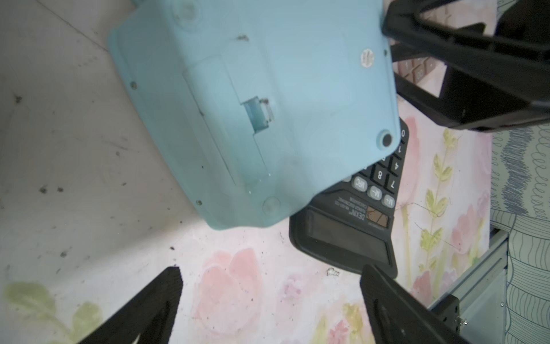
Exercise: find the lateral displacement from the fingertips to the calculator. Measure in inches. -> right by 2.1 inches
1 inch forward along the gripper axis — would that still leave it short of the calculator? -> yes
